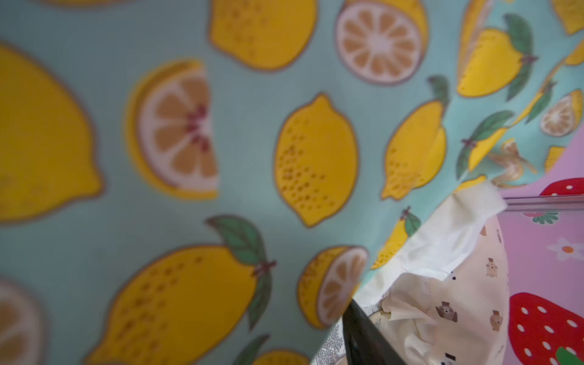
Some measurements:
Q: What's the front-to-back distance from the spot at [474, 343] to the spot at [525, 347], relative to the camera?
A: about 20.5 cm
Q: farther from camera: the spot at [458, 288] than the spot at [521, 245]? Answer yes or no.
A: no
Q: How far from the camera would you say the spot at [523, 74] is?
A: about 7.5 cm
Q: Ranking the spot at [525, 339] and the spot at [484, 285] by distance from the camera, which comes out farther?
A: the spot at [525, 339]
Q: Next, the distance between the spot at [525, 347] and the spot at [523, 74].
A: about 81.0 cm
